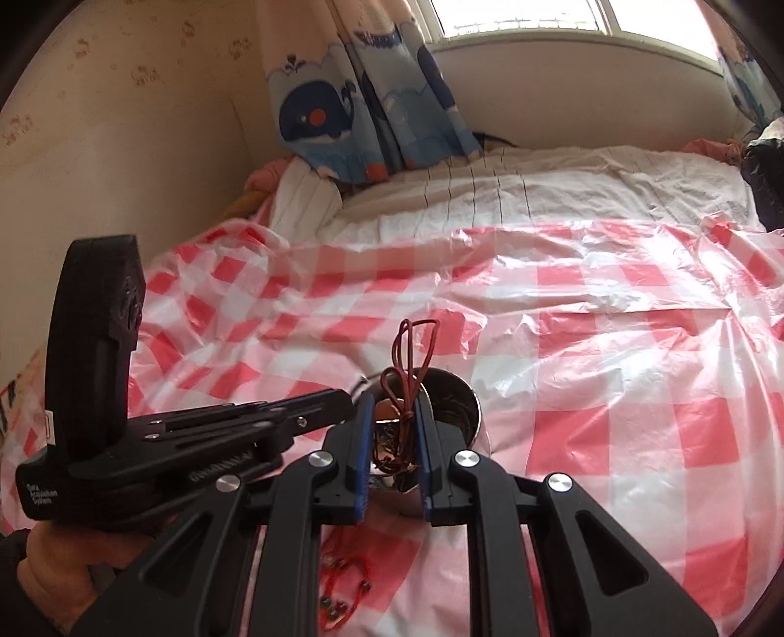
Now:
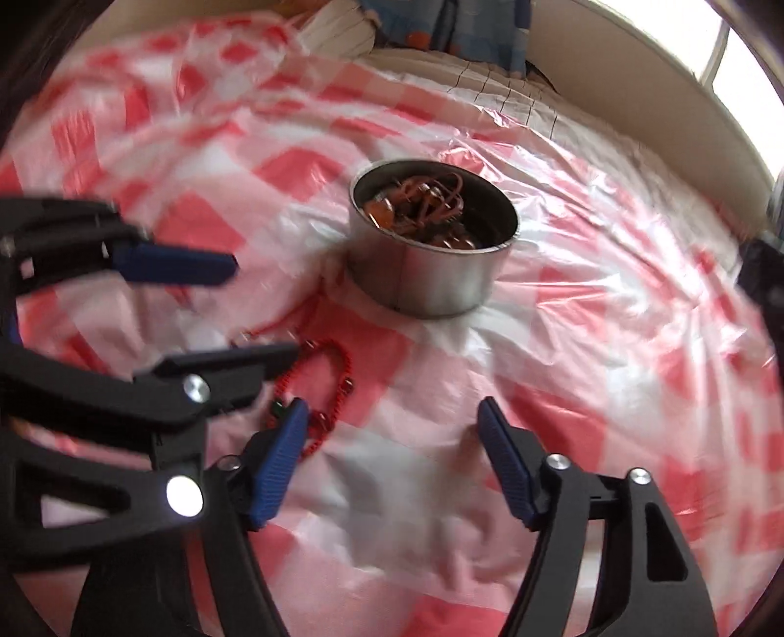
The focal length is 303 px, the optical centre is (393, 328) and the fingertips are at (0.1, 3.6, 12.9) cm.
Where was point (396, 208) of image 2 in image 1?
[385, 438]
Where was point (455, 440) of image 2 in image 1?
[454, 613]
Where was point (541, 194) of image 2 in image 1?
[526, 315]
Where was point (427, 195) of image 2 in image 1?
[400, 419]
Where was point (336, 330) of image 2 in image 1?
[361, 547]
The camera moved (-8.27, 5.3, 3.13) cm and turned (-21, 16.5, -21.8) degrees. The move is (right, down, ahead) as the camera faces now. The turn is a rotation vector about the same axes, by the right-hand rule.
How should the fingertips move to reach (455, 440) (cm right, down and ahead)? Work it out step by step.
Same point in image 1: (454, 613)
Lens distortion: too large to triangulate
Depth by eye: about 12.1 cm
Right of the camera: about 2.6 cm
Down from the camera: about 4.7 cm
Offset = (right, down, depth) - fingertips = (2.6, 4.7, 12.1) - (0.1, 3.6, 12.9) = (2.5, 1.1, -0.8) cm
Is that point where the fingertips would close? maybe
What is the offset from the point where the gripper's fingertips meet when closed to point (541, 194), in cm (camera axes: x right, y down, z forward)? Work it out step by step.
Same point in image 1: (526, 315)
Lens distortion: too large to triangulate
Depth by eye: about 25.4 cm
Right of the camera: about 14.7 cm
Down from the camera: about -13.4 cm
Offset = (right, down, depth) - fingertips = (14.7, -13.4, 25.4) - (0.1, 3.6, 12.9) = (14.6, -17.0, 12.5) cm
Is that point where the fingertips would close? no
